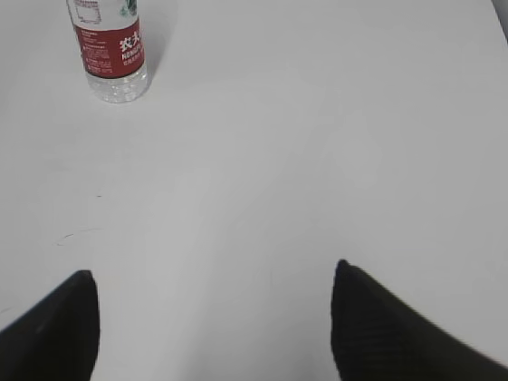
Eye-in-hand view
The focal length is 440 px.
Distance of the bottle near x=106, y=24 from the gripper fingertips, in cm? 35.0
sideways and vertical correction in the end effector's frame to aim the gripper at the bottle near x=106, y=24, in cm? left: 9.2 and up: 5.1
